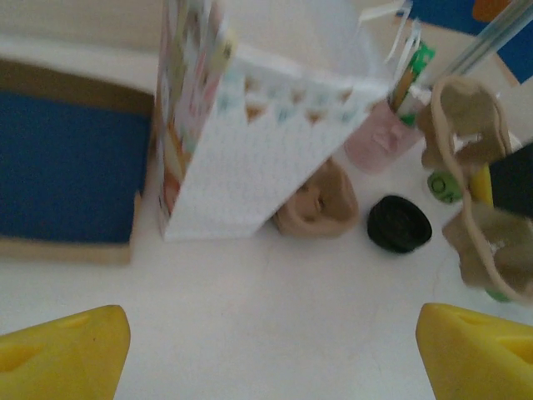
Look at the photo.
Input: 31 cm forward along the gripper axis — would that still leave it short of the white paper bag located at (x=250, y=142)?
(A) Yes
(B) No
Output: (B) No
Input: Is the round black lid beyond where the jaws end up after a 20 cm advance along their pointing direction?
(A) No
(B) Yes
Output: (B) Yes
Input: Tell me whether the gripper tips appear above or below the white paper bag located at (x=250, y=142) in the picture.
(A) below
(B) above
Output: (A) below
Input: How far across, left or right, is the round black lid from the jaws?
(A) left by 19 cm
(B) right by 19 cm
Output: (B) right by 19 cm
